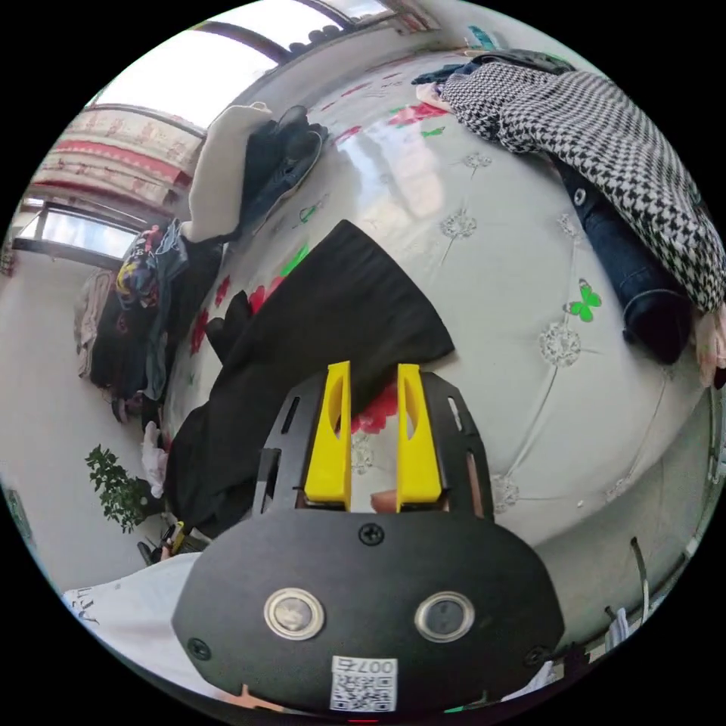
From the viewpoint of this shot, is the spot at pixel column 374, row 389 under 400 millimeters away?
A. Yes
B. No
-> A
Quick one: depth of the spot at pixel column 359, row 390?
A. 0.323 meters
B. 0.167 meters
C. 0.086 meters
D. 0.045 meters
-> B
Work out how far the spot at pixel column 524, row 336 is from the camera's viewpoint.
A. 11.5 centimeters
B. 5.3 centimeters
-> A
